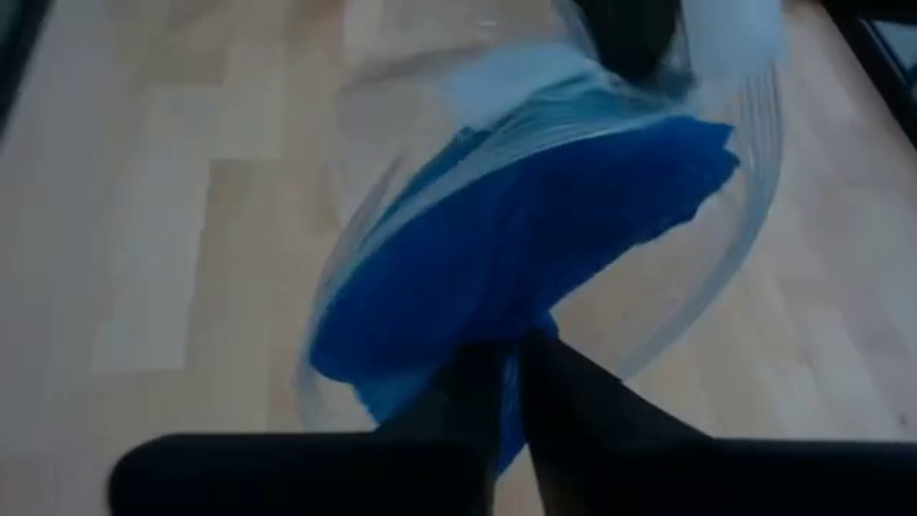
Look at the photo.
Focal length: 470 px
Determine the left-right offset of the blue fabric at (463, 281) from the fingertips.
left: 1.0 cm
